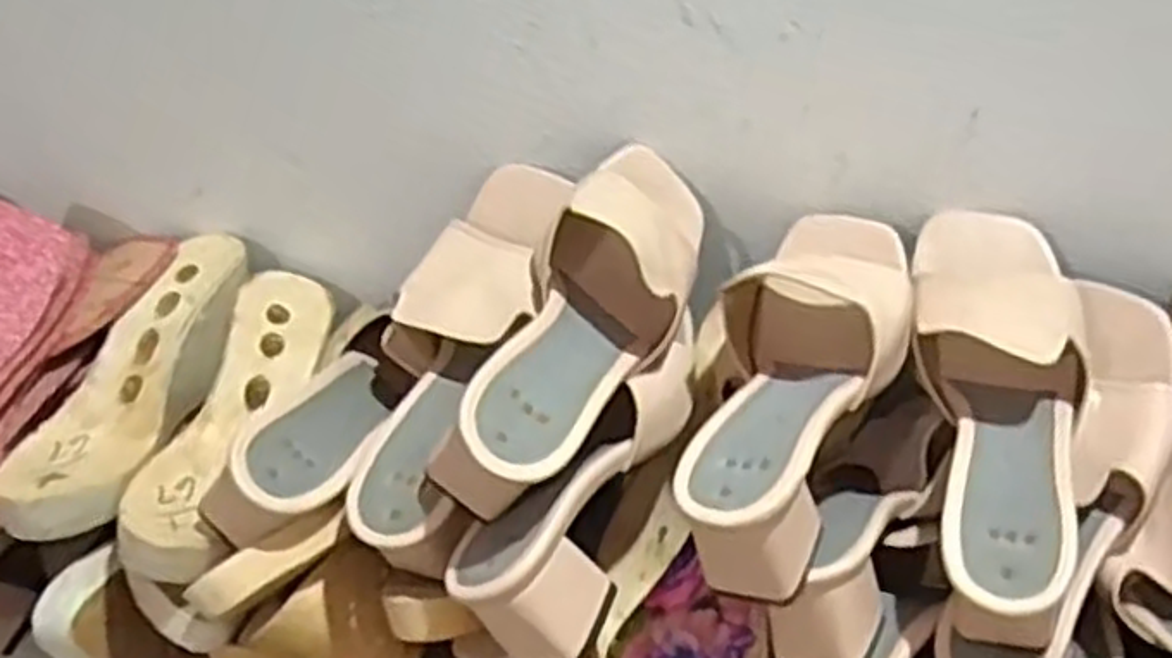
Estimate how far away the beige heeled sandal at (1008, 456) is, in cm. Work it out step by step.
Edges: (995, 215), (1008, 646)
Real size ≈ 22.3 cm
Size in pixels = sqrt((1008 - 995)^2 + (646 - 215)^2) = 431 px
Focal length ≈ 1100 px
Depth = focal length * real size / size in pixels = 1100 * 22.3 / 431 = 56.9 cm
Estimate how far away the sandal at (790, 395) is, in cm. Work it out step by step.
Edges: (842, 215), (741, 597)
Real size ≈ 19.9 cm
Size in pixels = sqrt((842 - 741)^2 + (597 - 215)^2) = 395 px
Depth = focal length * real size / size in pixels = 1100 * 19.9 / 395 = 55.4 cm
